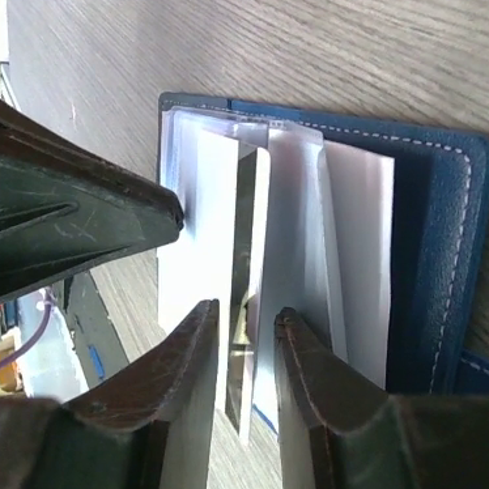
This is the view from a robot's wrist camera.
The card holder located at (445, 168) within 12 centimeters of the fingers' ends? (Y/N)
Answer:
Y
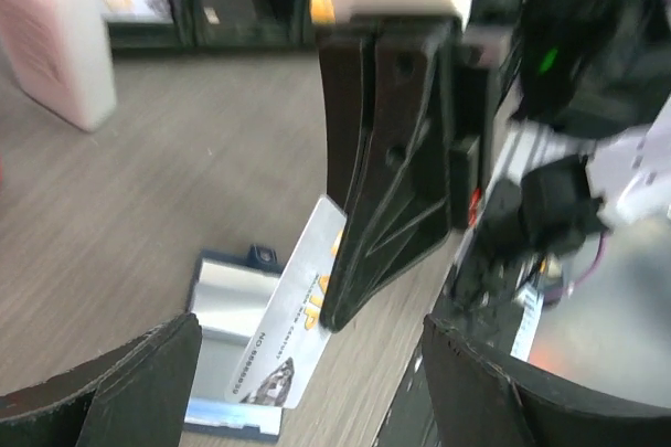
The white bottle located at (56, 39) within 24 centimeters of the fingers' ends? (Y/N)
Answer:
N
